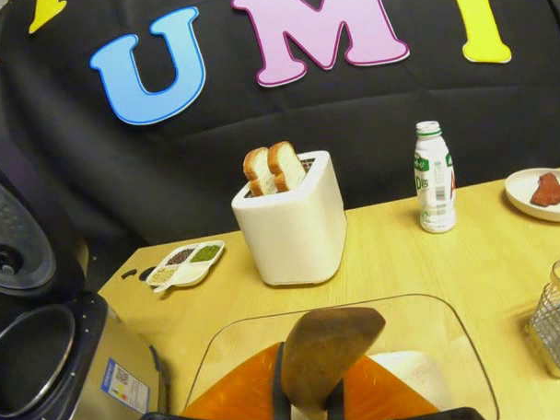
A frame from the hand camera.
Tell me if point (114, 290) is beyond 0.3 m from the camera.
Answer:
yes
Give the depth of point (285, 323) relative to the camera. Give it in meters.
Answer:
0.369 m from the camera.
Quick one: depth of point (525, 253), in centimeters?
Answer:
About 31.3 cm.
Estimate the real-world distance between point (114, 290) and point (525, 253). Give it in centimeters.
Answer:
Around 80.6 cm, point to point.
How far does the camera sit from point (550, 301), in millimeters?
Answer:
Point (550, 301) sits about 165 mm away.
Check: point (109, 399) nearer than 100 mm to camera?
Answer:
no
